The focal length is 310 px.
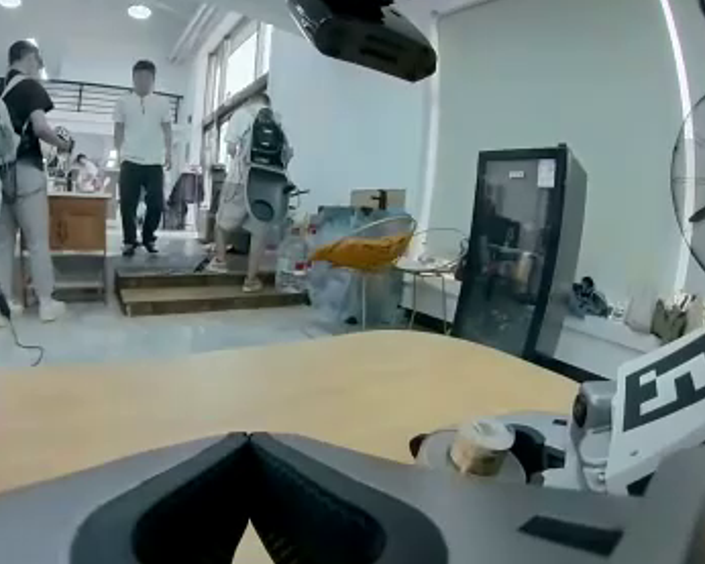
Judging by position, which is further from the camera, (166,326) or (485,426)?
(166,326)

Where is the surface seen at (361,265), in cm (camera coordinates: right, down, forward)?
(4.5, -7.8, 151.7)

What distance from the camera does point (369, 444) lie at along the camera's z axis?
248 mm

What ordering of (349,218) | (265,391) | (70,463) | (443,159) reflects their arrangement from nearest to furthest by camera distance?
(70,463)
(265,391)
(349,218)
(443,159)

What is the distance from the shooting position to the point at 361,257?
4.882 ft

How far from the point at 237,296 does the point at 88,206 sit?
3.655ft

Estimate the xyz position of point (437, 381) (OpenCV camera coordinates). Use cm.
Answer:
(11.1, 12.5, 39.8)

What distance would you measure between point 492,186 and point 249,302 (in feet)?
5.012

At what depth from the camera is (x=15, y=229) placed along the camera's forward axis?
36.66 inches

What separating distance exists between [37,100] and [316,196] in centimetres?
242.5

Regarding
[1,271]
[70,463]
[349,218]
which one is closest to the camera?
[70,463]

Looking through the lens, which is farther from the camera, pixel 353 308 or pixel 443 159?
pixel 443 159

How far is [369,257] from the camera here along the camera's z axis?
1.505 m

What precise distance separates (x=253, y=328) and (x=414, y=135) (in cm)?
178.2

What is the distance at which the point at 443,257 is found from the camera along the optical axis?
2.340 meters

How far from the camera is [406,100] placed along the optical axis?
2.239 m

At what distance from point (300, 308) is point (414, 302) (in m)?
0.797

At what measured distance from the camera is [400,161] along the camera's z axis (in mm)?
2335

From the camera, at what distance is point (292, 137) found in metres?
3.195

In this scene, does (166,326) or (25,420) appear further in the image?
(166,326)

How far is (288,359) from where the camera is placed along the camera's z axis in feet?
1.188

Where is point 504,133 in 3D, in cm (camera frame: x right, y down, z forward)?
(106.6, -96.7, 200.6)

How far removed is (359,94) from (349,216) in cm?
132.6
